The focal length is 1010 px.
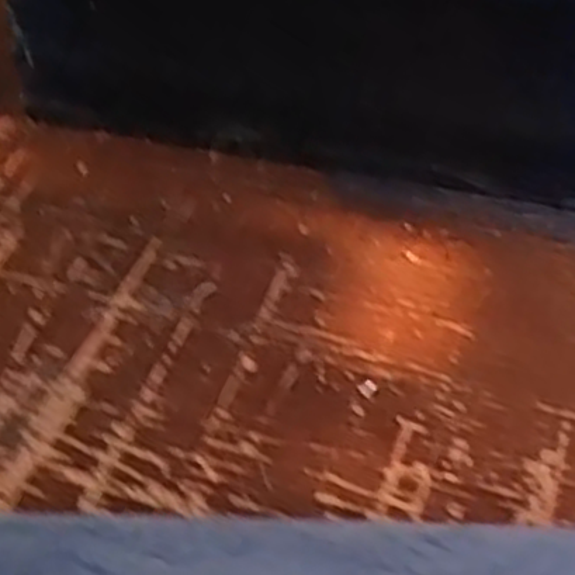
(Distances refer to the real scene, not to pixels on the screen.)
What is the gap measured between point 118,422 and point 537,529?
0.188 m

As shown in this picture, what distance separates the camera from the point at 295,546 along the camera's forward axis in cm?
40.3

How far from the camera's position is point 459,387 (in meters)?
0.469

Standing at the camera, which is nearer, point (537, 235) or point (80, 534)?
point (80, 534)

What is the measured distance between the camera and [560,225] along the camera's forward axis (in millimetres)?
536

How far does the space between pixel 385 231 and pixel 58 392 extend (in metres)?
0.191

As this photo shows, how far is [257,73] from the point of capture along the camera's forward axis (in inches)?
21.19

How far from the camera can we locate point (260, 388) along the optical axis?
1.539ft

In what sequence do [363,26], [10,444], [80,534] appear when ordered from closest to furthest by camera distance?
[80,534] < [10,444] < [363,26]

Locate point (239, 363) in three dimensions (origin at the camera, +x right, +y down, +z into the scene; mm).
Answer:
(-22, 36, 478)

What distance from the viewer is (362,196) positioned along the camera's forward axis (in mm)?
559

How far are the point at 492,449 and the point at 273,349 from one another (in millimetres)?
113

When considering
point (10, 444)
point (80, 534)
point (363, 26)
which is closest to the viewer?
point (80, 534)

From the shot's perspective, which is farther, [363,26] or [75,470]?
[363,26]

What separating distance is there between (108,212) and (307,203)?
108 millimetres

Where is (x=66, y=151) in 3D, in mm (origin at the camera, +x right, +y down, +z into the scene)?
(-127, -79, 583)

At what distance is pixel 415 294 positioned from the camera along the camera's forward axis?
50.7cm

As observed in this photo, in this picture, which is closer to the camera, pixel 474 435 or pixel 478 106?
pixel 474 435

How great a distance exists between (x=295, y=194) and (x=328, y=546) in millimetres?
219

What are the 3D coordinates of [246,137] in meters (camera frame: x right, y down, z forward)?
(-0.023, -0.085, 0.567)

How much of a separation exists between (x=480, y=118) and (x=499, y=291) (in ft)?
0.303

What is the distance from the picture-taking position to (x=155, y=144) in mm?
581

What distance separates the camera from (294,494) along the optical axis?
431 mm
